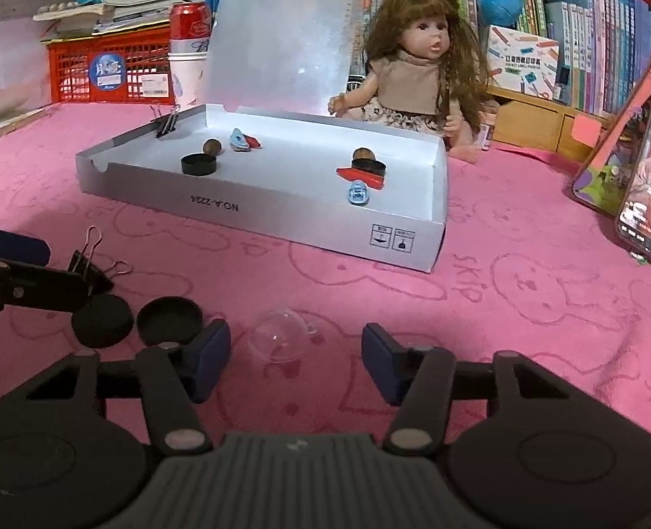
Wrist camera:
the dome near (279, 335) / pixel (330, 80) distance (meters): 0.441
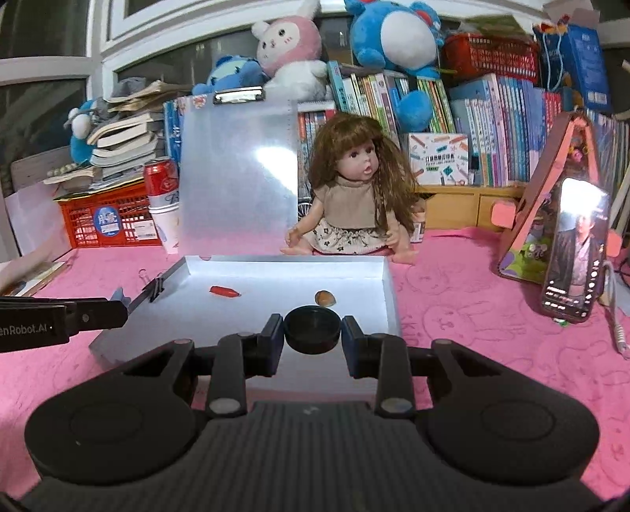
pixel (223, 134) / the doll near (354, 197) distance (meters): 0.274
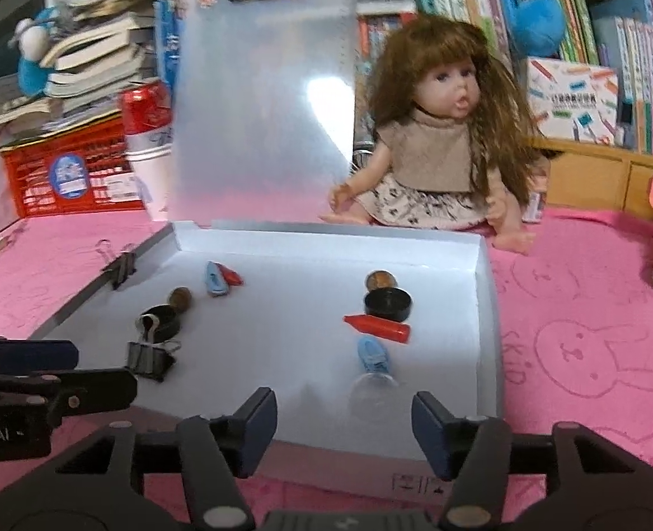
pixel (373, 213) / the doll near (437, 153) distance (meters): 0.093
